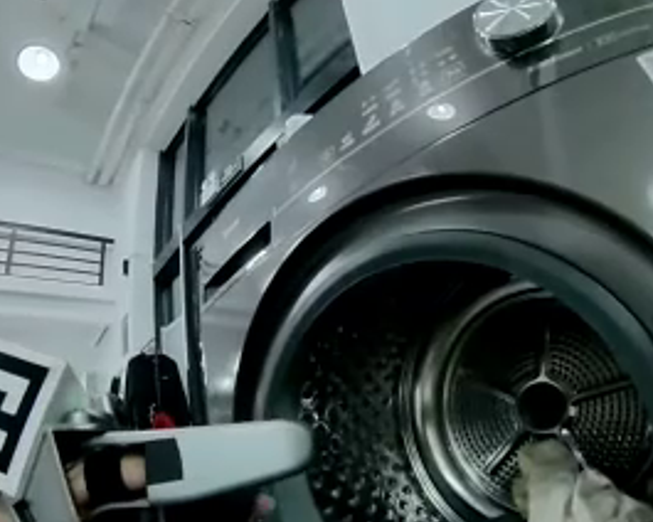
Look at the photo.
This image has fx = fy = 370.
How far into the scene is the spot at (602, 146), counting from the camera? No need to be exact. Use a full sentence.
Seen from the camera, the spot at (602, 146) lies at a depth of 7 inches.
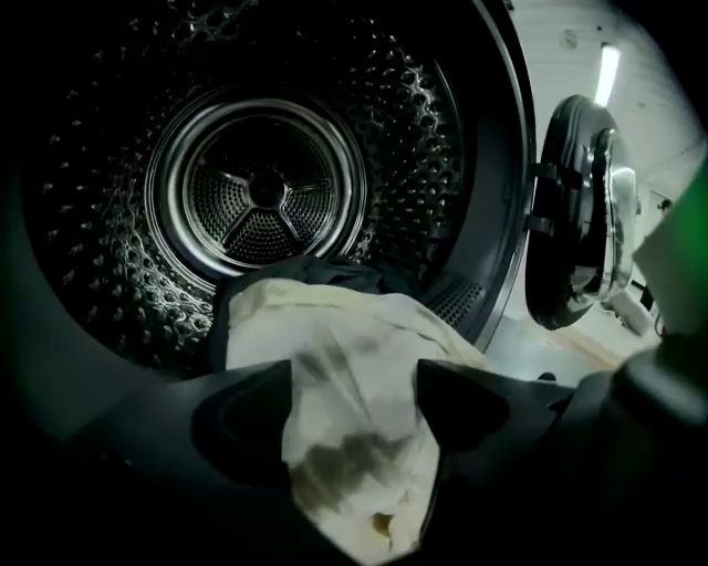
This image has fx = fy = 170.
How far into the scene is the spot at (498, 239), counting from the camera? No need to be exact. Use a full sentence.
Seen from the camera, the spot at (498, 239) lies at a depth of 6 inches.
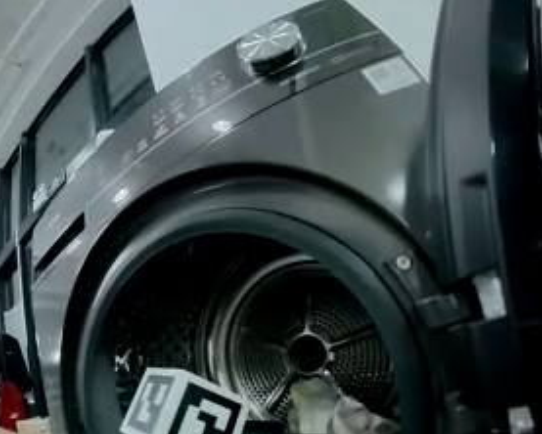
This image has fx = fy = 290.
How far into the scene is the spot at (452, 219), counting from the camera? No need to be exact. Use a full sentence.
Seen from the camera, the spot at (452, 219) lies at a depth of 6 inches.
